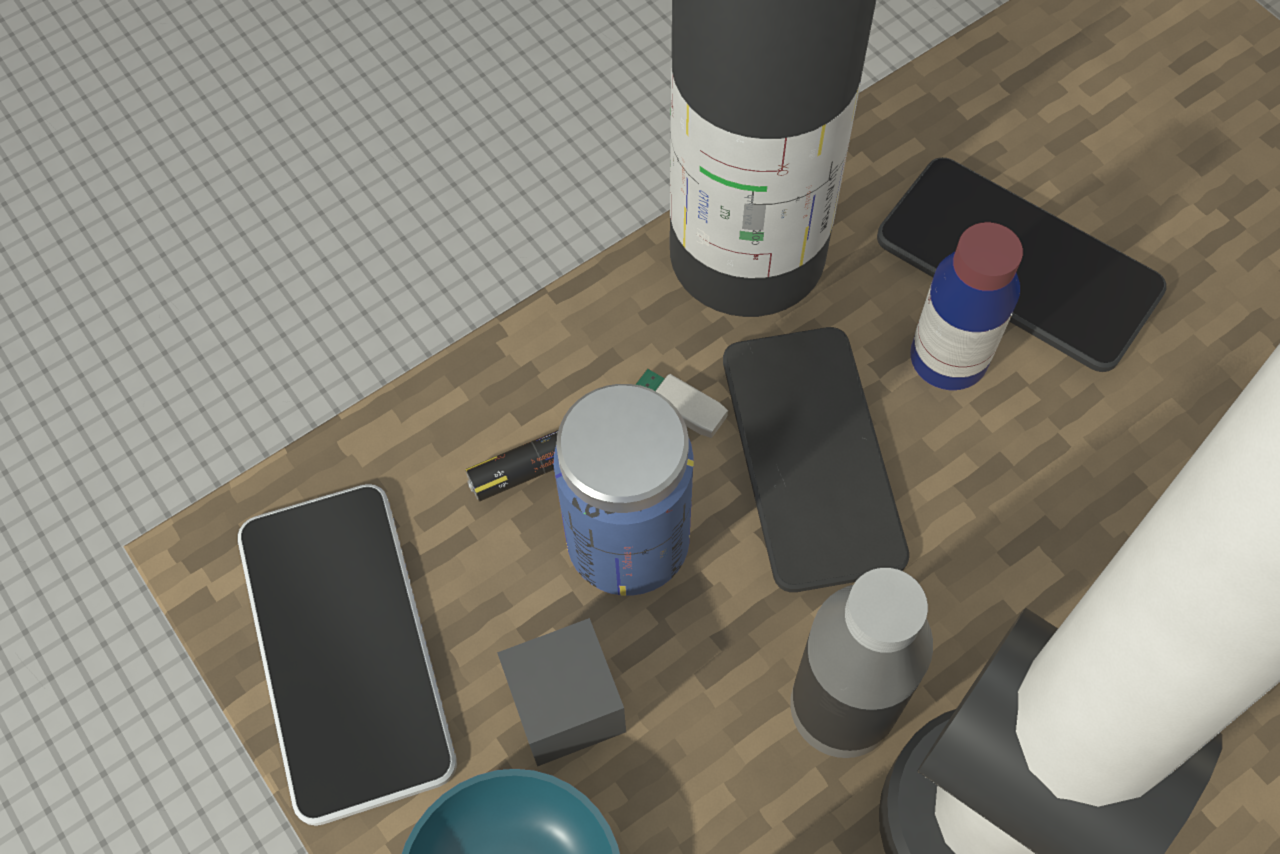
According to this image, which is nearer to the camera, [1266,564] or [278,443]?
[1266,564]

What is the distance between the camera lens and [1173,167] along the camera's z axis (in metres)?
0.798

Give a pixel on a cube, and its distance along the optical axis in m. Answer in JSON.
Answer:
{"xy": [563, 691], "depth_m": 0.621}

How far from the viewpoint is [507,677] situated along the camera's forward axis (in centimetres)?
62.5

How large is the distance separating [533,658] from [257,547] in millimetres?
164

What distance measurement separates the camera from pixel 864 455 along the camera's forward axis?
2.333ft

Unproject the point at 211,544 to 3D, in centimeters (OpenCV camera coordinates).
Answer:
(-21.8, 6.0, 70.3)

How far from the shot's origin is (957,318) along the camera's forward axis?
26.59 inches

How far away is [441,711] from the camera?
2.153ft

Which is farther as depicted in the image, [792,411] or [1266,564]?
[792,411]

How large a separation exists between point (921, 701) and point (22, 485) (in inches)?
55.41

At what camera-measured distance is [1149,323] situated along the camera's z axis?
75.3 cm

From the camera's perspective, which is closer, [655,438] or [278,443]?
[655,438]

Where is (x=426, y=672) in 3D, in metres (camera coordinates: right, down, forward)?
(-0.102, 0.118, 0.664)

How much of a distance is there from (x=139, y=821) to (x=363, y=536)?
1.029 metres

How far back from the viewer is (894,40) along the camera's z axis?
203.4cm

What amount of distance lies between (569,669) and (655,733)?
0.062m

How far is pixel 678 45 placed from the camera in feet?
1.989
